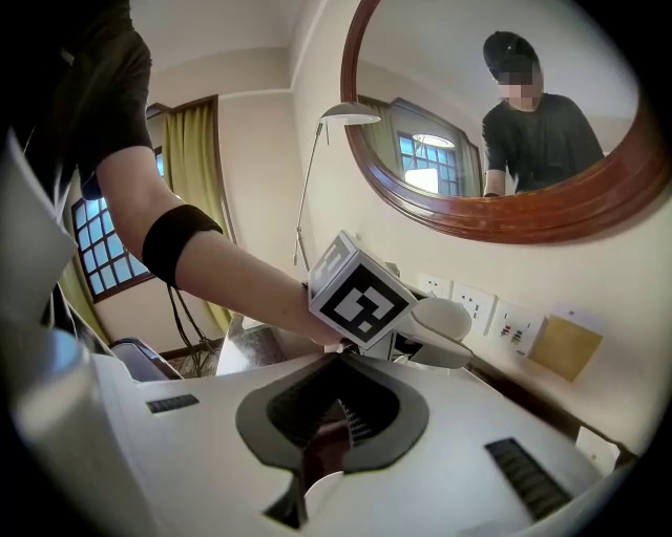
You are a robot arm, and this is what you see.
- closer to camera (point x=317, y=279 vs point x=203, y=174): Point x=317, y=279.
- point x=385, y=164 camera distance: 360 millimeters.
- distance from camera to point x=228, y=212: 934 millimeters.
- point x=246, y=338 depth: 437 millimeters.
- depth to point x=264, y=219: 1054 millimeters.
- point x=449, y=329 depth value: 163 millimeters.
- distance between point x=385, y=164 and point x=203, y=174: 1254 millimeters.
